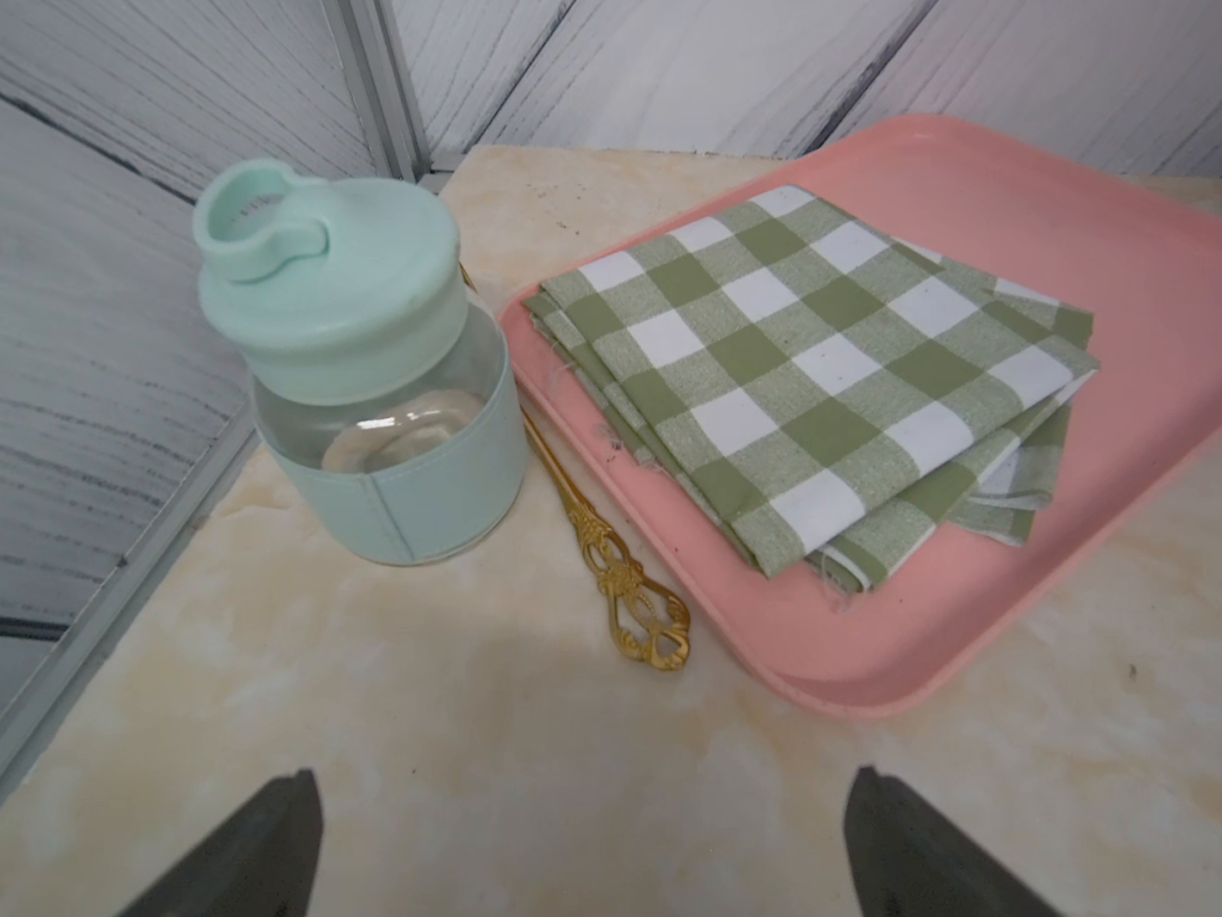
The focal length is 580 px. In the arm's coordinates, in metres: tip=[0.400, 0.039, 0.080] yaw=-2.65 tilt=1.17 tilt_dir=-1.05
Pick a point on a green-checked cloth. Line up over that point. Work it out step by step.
Green-checked cloth: at (812, 365)
Going straight down, the gripper lands at: (583, 863)
Error right in the picture ≈ 0.093 m
Error up in the picture ≈ 0.149 m
Picture right, in the arm's axes = (cos(yaw), sin(yaw)) = (cos(-2.65), sin(-2.65)) = (-0.882, -0.472)
Picture up, in the arm's axes = (-sin(yaw), cos(yaw)) = (0.472, -0.882)
Move = error right * picture right + error up * picture up = 0.093 * (-0.882, -0.472) + 0.149 * (0.472, -0.882) = (-0.012, -0.175) m
Target = tip + move = (0.400, 0.039) + (-0.012, -0.175) = (0.388, -0.136) m
Distance to move = sqrt((-0.012)^2 + (-0.175)^2) = 0.175 m
Lined up before moving (within 0.02 m)? 0.175 >= 0.02, so no
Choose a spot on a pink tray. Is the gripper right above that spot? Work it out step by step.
Pink tray: at (1212, 304)
Going straight down, the gripper lands at: (583, 863)
Error right in the picture ≈ 0.271 m
Error up in the picture ≈ 0.184 m
Picture right, in the arm's axes = (cos(yaw), sin(yaw)) = (cos(-2.65), sin(-2.65)) = (-0.882, -0.472)
Picture up, in the arm's axes = (-sin(yaw), cos(yaw)) = (0.472, -0.882)
Move = error right * picture right + error up * picture up = 0.271 * (-0.882, -0.472) + 0.184 * (0.472, -0.882) = (-0.152, -0.290) m
Target = tip + move = (0.400, 0.039) + (-0.152, -0.290) = (0.248, -0.251) m
Distance to move = sqrt((-0.152)^2 + (-0.290)^2) = 0.327 m
Lined up (within 0.02 m)? 0.327 >= 0.02, so no
